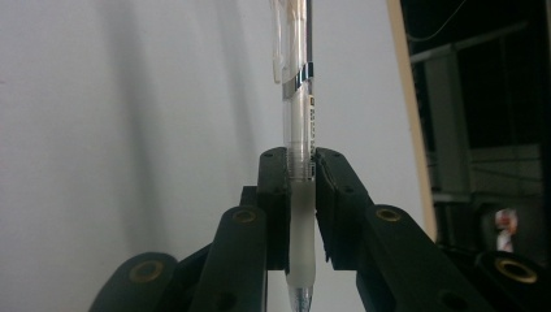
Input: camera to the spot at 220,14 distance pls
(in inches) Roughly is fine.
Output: approximately 7 inches
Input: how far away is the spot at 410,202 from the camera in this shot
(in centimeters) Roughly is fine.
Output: approximately 33 centimeters
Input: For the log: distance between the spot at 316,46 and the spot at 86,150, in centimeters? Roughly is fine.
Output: approximately 19 centimeters
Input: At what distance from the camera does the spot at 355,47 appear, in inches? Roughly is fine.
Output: approximately 11 inches
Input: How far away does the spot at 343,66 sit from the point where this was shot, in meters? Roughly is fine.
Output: approximately 0.26 meters
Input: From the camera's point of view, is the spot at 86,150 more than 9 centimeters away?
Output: yep
